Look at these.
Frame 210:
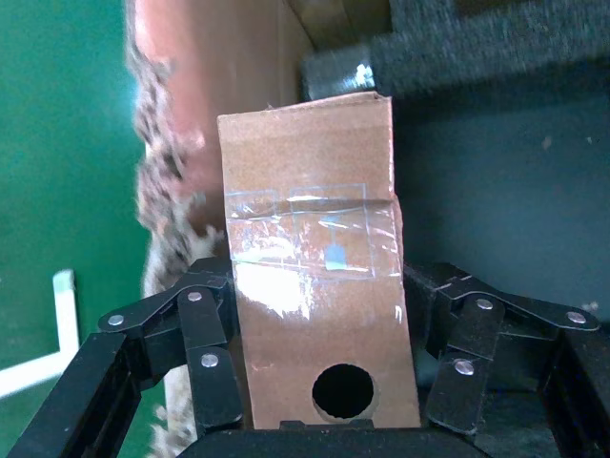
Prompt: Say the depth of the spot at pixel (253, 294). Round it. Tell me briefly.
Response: Close to 0.14 m.

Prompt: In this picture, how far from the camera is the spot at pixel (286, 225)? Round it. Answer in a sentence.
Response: The spot at pixel (286, 225) sits about 0.13 m away.

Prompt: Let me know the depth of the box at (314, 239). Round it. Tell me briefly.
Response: About 0.13 m from the camera.

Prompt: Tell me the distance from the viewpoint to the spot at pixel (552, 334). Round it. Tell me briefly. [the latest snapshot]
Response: 0.11 m or so.

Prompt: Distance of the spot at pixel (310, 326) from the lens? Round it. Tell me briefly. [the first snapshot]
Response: Roughly 0.13 m.

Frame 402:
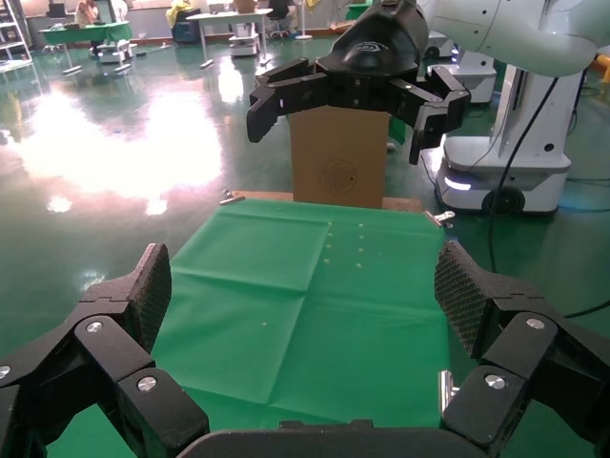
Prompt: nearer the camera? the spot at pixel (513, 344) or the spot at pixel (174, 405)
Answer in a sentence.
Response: The spot at pixel (174, 405) is closer.

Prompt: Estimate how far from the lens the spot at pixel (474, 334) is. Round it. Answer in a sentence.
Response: Its depth is about 0.13 m.

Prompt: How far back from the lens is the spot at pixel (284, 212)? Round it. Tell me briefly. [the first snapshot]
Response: 0.13 m from the camera.

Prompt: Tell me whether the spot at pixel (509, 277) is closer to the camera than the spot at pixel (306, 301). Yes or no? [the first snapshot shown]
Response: no

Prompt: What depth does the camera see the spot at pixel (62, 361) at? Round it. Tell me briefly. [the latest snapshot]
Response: About 0.10 m from the camera.

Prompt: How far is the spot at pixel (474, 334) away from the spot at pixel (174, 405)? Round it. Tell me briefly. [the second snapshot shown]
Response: Roughly 0.09 m.

